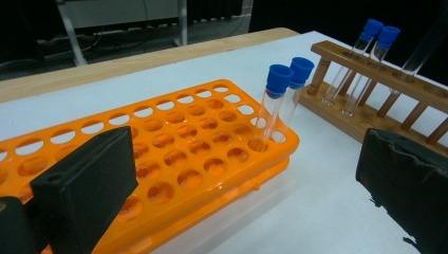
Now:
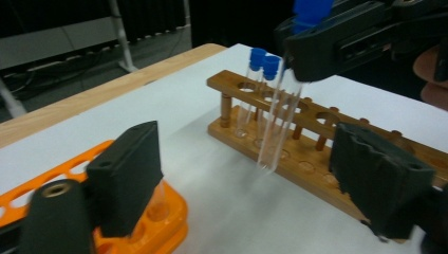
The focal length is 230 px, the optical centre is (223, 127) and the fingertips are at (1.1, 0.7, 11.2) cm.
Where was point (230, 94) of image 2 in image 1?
[333, 61]
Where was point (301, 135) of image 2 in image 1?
[386, 115]
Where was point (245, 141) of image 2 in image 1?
[332, 109]
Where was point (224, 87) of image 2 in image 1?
[329, 53]
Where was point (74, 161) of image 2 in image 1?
[197, 88]
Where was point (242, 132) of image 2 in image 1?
[328, 102]
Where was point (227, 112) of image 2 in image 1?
[320, 80]
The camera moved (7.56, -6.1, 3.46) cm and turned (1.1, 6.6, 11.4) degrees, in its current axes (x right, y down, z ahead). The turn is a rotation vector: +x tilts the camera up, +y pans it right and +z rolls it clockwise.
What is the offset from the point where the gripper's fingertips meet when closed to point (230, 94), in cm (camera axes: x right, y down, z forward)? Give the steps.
Same point in image 1: (333, 61)
Lens distortion: small
Without the rotation = (333, 61) rotated by (-1.1, -6.6, -11.4) degrees = (288, 52)
Parallax in x = 288 - 230 = 58 px
Pixels from centre = 288 - 223 = 65 px
Depth = (focal length * move right - pixels from centre * move ahead) / parallax = (230 * 7.56 - 65 * 3.46) / 58 = (1738.8 - 224.9) / 58 = 1513.9 / 58 = 26.1 cm
Right of the camera = (x - centre x) * depth / focal length = (230 - 223) * 26.1 / 230 = 0.8 cm
Down from the camera = (y - centre y) * depth / focal length = (94 - 127) * 26.1 / 230 = -3.7 cm
From the fingertips = (right, down, depth) - fingertips = (0.8, -3.7, 26.1) - (1.1, 0.7, 11.2) = (-0.3, -4.4, 14.9) cm
Between the fingers? no
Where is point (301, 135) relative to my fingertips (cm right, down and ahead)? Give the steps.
Same point in image 1: (386, 115)
Lens distortion: small
Without the rotation = (386, 115) rotated by (-1.1, -6.6, -11.4) degrees = (344, 93)
Parallax in x = 344 - 301 = 43 px
Pixels from centre = 344 - 223 = 121 px
Depth = (focal length * move right - pixels from centre * move ahead) / parallax = (230 * 7.56 - 121 * 3.46) / 43 = (1738.8 - 418.66) / 43 = 1320.14 / 43 = 30.7 cm
Right of the camera ~ 10.5 cm
Down from the camera ~ 1.2 cm
From the fingertips = (right, down, depth) - fingertips = (10.5, 1.2, 30.7) - (1.1, 0.7, 11.2) = (9.4, 0.5, 19.5) cm
Between the fingers? no
